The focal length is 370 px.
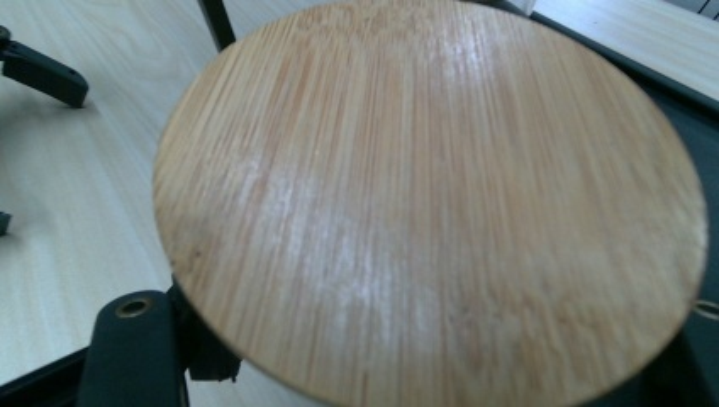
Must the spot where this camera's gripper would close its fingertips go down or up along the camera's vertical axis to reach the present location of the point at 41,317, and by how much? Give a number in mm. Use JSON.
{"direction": "down", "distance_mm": 44}

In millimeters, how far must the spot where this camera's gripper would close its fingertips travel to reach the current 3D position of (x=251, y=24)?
245

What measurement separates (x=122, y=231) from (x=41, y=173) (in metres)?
0.07

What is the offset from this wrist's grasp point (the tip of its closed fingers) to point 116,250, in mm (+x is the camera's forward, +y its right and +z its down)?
(67, -128, 17)

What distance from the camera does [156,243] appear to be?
0.18 metres

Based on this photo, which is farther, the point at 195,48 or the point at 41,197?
the point at 195,48

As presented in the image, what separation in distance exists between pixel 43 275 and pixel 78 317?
0.03 meters

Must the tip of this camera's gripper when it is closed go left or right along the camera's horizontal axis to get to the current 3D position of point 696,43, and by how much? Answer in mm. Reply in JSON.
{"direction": "right", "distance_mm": 233}

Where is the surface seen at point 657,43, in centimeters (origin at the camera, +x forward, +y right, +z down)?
(26.4, 21.5, -11.5)

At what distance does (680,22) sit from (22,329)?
450mm

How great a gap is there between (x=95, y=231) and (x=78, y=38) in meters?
0.19

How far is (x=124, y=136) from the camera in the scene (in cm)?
22.2

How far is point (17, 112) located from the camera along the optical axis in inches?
9.34

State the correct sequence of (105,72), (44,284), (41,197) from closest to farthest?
(44,284), (41,197), (105,72)

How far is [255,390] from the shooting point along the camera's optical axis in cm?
14.2

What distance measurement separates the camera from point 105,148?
21.8 cm

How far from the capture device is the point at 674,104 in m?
0.22

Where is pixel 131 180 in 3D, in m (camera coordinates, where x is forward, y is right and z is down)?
(0.203, -0.126, -0.012)

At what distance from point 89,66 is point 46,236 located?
144mm

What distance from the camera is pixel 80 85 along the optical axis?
8.83 inches

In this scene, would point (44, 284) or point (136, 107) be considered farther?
point (136, 107)

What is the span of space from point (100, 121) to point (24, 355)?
0.463 ft

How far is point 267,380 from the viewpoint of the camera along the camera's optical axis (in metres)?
0.14

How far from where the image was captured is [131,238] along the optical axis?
0.18 meters

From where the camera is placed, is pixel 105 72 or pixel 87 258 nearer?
pixel 87 258

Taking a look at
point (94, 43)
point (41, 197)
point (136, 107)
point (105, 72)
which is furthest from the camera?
point (94, 43)

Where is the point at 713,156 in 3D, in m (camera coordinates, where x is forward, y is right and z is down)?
(0.189, 0.183, -0.024)
